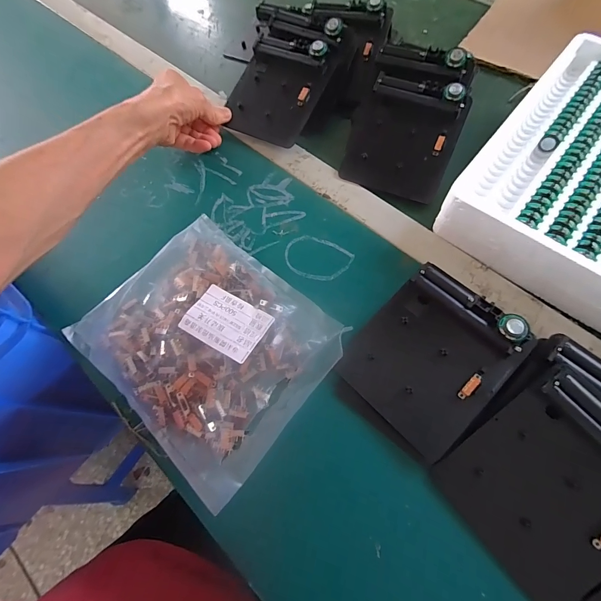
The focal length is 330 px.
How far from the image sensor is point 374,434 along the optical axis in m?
0.275

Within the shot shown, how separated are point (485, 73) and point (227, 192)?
15.27 inches

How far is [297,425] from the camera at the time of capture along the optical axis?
28.0 cm

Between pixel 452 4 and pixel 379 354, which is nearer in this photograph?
pixel 379 354

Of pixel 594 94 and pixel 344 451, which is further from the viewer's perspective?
pixel 594 94

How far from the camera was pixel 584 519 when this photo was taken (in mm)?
227

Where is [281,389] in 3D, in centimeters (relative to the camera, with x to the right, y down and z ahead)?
(-1.6, 7.7, 28.4)

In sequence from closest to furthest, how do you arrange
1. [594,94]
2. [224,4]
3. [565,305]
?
[565,305]
[594,94]
[224,4]

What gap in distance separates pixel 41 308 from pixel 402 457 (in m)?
0.374

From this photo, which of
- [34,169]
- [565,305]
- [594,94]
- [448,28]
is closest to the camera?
[34,169]

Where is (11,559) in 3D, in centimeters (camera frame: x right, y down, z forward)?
(-80.3, 71.8, 91.9)

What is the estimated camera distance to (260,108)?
0.413m

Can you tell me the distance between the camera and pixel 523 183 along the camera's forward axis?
0.324 metres

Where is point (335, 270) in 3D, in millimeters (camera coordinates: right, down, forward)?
(35, -31, 334)

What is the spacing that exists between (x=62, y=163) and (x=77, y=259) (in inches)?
5.82

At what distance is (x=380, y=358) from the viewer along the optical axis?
0.289m

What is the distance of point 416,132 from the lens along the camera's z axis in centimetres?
36.6

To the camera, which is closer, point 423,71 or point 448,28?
point 423,71

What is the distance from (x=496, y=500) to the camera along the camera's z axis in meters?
0.241

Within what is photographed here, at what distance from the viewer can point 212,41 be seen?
51.9 centimetres

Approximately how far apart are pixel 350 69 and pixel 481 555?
0.517 meters

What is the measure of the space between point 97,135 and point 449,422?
374 mm
